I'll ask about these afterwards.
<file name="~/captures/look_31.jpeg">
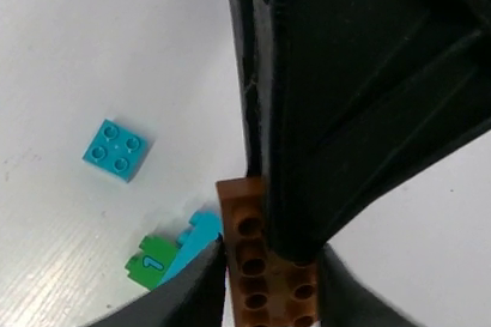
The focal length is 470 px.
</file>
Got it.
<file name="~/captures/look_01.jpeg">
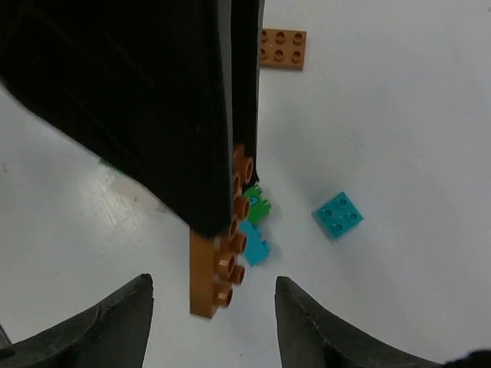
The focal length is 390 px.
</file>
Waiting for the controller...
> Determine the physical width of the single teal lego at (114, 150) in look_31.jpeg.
3.5 cm
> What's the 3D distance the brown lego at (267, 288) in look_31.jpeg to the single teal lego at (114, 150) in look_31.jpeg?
20.6 cm
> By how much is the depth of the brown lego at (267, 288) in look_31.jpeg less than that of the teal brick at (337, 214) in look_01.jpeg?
19.9 cm
